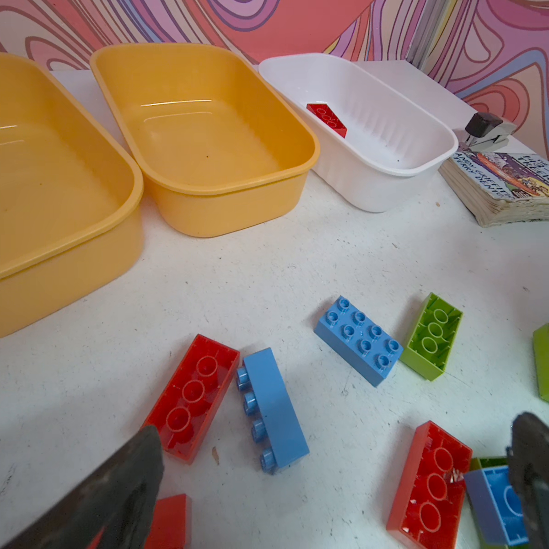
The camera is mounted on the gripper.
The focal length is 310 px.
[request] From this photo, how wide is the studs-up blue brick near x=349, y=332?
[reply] 3.5 centimeters.
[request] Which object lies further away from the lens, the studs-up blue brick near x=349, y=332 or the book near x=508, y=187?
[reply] The book.
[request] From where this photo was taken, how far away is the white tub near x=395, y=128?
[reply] 43.1 centimeters.
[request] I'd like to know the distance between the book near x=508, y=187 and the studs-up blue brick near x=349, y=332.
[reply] 31.2 centimeters.
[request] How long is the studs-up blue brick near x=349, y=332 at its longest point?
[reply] 6.2 centimeters.
